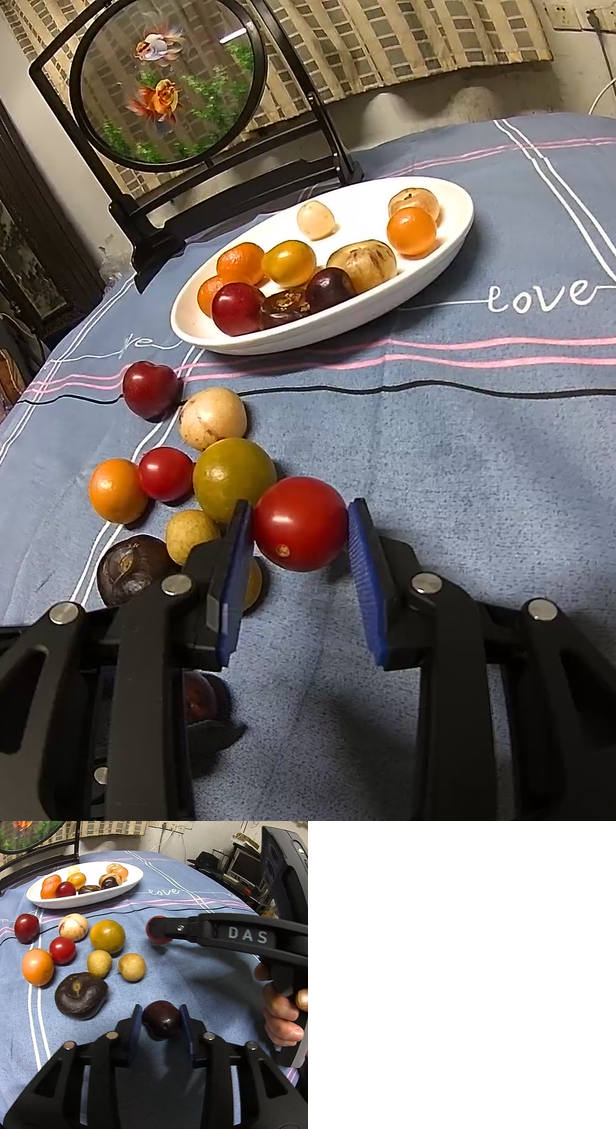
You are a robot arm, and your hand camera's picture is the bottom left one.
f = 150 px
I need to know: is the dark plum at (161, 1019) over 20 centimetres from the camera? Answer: no
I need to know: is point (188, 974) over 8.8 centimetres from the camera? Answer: yes
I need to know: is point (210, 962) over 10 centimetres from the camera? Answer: yes
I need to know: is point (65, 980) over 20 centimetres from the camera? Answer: no
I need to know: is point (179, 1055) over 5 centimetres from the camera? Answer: yes
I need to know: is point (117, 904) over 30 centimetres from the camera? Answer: no
